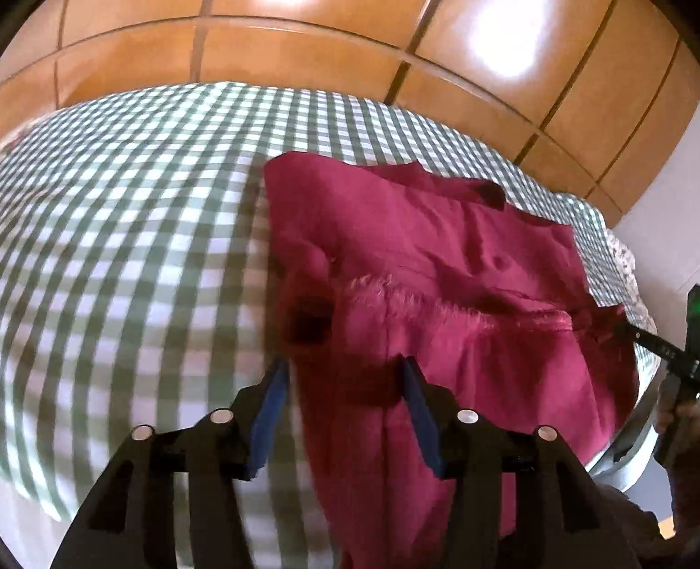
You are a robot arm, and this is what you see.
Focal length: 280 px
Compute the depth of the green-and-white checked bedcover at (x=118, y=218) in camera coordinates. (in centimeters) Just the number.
16.6

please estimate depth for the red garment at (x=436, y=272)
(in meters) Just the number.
0.184

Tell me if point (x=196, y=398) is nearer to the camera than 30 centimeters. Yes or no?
yes

